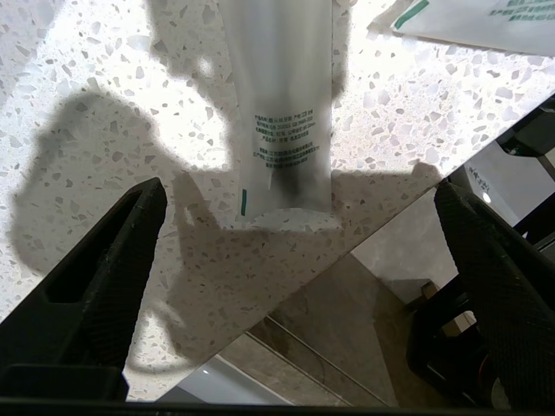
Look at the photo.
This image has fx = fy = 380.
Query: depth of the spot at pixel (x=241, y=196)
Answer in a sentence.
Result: I'd say 13.7 centimeters.
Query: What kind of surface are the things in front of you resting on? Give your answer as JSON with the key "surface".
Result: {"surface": "pale speckled stone-like countertop"}
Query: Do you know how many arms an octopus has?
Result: An octopus has eight arms.
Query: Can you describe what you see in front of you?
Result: I'm looking down at a pale speckled countertop with strong light and shadows across it. A translucent white packet with green printing lies between my dark gripper fingers, and part of another packet is at the top right. Beyond the counter's edge, a tiled floor and some dark equipment are visible below.
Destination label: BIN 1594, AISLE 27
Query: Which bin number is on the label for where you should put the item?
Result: The label says bin 1594.
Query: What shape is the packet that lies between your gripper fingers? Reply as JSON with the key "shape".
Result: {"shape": "long, flat rectangle"}
